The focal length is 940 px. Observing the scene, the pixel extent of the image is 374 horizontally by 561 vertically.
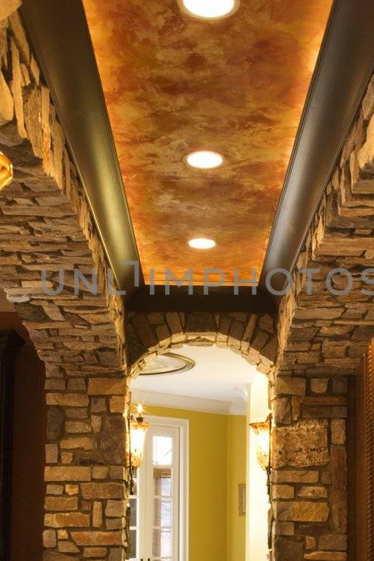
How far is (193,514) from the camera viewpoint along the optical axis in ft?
34.7

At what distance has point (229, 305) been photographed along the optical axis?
20.9 feet

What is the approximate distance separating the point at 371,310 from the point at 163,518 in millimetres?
6074

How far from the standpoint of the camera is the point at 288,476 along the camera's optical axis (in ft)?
20.4

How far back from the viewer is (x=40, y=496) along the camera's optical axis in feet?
21.0

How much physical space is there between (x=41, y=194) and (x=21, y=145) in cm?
58

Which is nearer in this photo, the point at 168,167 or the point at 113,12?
the point at 113,12

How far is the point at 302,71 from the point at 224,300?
10.5 feet

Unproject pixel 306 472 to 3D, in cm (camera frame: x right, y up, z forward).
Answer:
(80, -128, 621)

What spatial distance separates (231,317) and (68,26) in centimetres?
396

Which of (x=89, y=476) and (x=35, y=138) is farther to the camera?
(x=89, y=476)

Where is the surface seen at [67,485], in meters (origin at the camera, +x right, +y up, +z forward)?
(-0.80, -1.37, 6.25)

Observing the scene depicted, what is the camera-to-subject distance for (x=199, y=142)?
12.8 feet

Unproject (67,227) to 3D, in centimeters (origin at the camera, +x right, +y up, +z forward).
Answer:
(-48, 21, 381)

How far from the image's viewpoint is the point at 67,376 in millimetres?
6315

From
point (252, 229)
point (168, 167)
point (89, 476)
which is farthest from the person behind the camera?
point (89, 476)

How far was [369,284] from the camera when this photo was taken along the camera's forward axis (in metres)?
4.45

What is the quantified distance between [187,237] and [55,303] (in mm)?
843

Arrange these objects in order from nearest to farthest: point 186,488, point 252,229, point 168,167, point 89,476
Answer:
1. point 168,167
2. point 252,229
3. point 89,476
4. point 186,488

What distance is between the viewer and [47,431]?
6331 mm

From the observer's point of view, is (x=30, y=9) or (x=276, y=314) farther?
(x=276, y=314)

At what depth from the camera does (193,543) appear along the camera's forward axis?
10.5 meters

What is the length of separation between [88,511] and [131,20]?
406 centimetres
